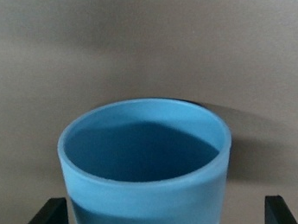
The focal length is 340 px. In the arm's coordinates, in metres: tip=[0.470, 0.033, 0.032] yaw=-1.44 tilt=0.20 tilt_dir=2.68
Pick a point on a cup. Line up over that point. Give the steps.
Cup: at (144, 195)
Going straight down, the gripper lands at: (167, 205)
Gap right in the image ~ -0.004 m
Gap up in the image ~ 0.026 m
Image right, in the arm's axes = (cos(yaw), sin(yaw)) = (cos(-1.44), sin(-1.44)) = (0.130, -0.991)
Image up, in the arm's axes = (-sin(yaw), cos(yaw)) = (0.991, 0.130)
Move = gap right * image right + gap up * image up = -0.004 * (0.130, -0.991) + 0.026 * (0.991, 0.130) = (0.025, 0.007) m
Target = tip + move = (0.470, 0.033) + (0.025, 0.007) = (0.495, 0.040) m
Distance to move = sqrt(0.025**2 + 0.007**2) = 0.026 m
Lined up to begin with (within 0.02 m)? 0.026 >= 0.02, so no
